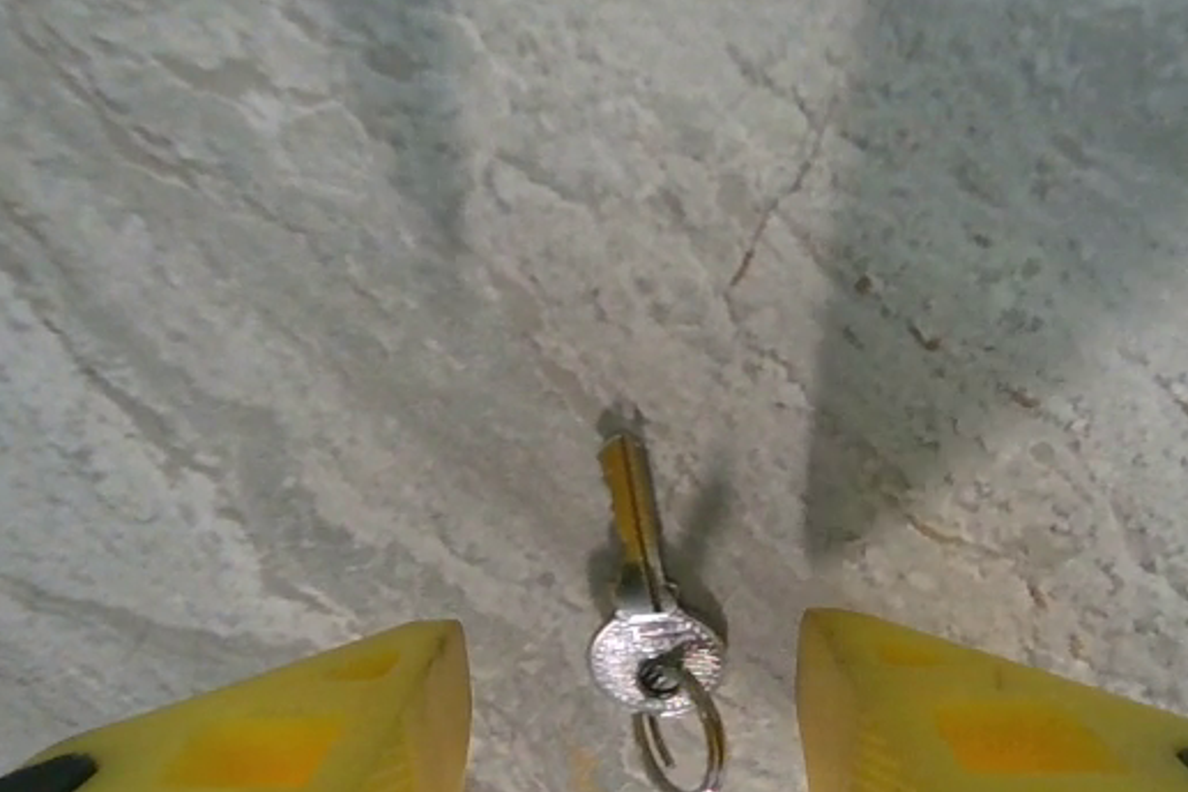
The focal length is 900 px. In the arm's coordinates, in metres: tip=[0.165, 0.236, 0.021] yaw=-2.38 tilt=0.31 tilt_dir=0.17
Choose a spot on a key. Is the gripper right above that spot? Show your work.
Key: at (641, 595)
Where the gripper would land: (653, 611)
Gap right in the picture ≈ -0.001 m
Gap up in the picture ≈ 0.003 m
Picture right, in the arm's axes = (cos(yaw), sin(yaw)) = (cos(-2.38), sin(-2.38)) = (-0.724, -0.690)
Picture up, in the arm's axes = (-sin(yaw), cos(yaw)) = (0.690, -0.724)
Move = gap right × picture right + gap up × picture up = -0.001 × (-0.724, -0.690) + 0.003 × (0.690, -0.724) = (0.003, -0.001) m
Target = tip + move = (0.165, 0.236) + (0.003, -0.001) = (0.168, 0.235) m
Length of the move = √(0.003² + (-0.001)²) = 0.003 m
Lined up (within 0.02 m)? 0.003 < 0.02, so yes
